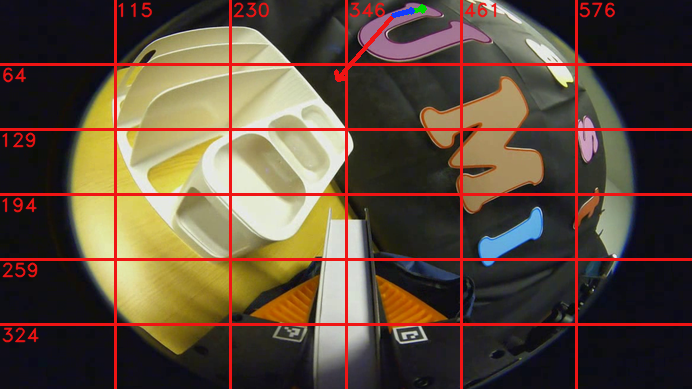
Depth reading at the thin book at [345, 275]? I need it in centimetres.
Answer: 11 centimeters
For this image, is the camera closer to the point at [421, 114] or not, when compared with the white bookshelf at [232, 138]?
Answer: no
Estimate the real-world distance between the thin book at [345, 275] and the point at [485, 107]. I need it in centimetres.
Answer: 46 centimeters
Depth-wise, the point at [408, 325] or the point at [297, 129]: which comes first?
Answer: the point at [408, 325]
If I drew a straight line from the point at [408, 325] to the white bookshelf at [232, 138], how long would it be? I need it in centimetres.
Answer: 19 centimeters
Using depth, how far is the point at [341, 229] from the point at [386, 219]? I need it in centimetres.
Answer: 43 centimeters
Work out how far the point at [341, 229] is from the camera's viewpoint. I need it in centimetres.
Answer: 15 centimeters
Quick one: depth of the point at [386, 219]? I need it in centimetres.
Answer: 56 centimeters
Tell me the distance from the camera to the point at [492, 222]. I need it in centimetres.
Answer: 45 centimeters
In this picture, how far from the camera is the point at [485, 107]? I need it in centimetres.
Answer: 29 centimeters
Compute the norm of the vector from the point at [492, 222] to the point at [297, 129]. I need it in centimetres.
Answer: 59 centimeters
